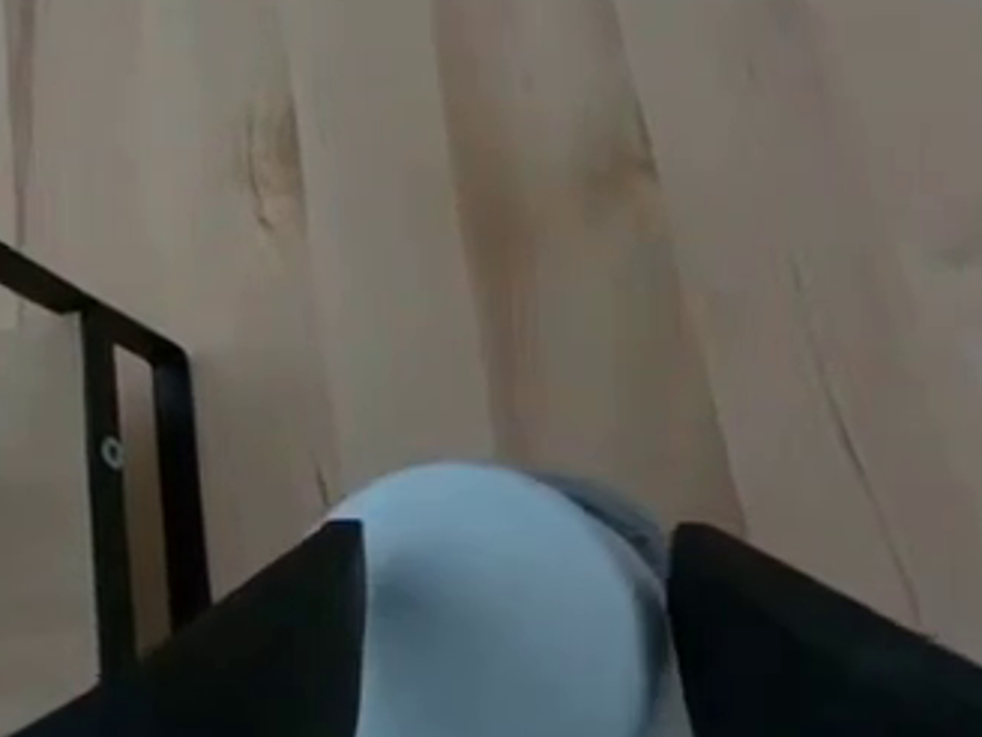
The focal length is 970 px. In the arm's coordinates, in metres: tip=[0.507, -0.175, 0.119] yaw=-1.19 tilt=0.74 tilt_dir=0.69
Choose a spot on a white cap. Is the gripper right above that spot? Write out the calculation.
White cap: at (486, 684)
Going straight down, the gripper lands at: (536, 576)
Offset right in the picture ~ -0.005 m
Offset up in the picture ~ -0.012 m
Picture right, in the arm's axes = (cos(yaw), sin(yaw)) = (cos(-1.19), sin(-1.19)) = (0.372, -0.928)
Picture up, in the arm's axes = (-sin(yaw), cos(yaw)) = (0.928, 0.372)
Move = offset right * picture right + offset up * picture up = -0.005 * (0.372, -0.928) + (-0.012) * (0.928, 0.372) = (-0.013, 0.000) m
Target = tip + move = (0.507, -0.175) + (-0.013, 0.000) = (0.494, -0.175) m
Distance to move = sqrt((-0.013)**2 + 0.000**2) = 0.013 m
Lined up (within 0.02 m)? 0.013 < 0.02, so yes
